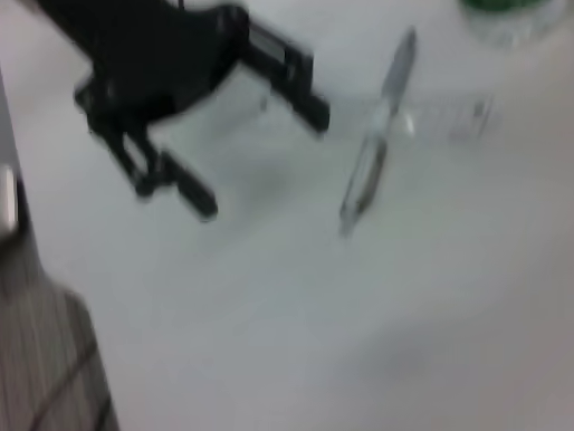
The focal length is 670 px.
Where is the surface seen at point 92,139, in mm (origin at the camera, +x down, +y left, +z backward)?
(-56, 143, -500)

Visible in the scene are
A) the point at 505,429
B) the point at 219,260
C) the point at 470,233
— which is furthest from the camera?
the point at 219,260

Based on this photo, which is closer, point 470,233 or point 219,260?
point 470,233

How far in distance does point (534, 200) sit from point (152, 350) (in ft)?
0.718

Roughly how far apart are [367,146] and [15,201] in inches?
58.49

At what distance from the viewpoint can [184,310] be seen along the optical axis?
1.267 ft

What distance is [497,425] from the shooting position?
289mm

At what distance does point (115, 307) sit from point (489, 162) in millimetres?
231

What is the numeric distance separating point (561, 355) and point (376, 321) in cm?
8.5

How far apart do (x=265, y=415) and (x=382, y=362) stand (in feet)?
0.209

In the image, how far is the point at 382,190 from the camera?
374mm

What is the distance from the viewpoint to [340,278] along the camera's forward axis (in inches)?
14.00

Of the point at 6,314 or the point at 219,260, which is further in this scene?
the point at 6,314

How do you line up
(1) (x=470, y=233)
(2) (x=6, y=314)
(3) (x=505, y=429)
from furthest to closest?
(2) (x=6, y=314), (1) (x=470, y=233), (3) (x=505, y=429)

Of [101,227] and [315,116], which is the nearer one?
[315,116]

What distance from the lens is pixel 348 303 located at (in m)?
0.346

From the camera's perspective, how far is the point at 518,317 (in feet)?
1.010

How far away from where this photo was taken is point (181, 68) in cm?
30.6

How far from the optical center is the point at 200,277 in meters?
0.394

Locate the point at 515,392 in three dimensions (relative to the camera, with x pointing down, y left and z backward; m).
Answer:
(0.076, -0.098, -0.292)

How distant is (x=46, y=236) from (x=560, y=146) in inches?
13.01

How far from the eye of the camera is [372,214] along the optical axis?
36.8 centimetres

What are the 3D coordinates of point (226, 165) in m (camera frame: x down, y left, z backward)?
(-0.032, 0.039, -0.433)
